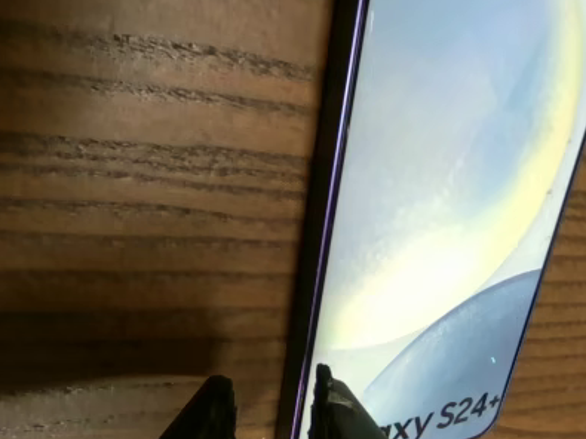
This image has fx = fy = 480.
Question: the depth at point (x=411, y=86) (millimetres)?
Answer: 95 millimetres

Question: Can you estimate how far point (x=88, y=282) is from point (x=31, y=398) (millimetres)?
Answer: 24 millimetres

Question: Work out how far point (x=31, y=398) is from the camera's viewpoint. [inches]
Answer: 3.4 inches

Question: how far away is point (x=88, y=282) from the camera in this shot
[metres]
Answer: 0.084 metres

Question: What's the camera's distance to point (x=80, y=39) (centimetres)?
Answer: 7.2 centimetres

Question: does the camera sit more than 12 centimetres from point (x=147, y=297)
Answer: no

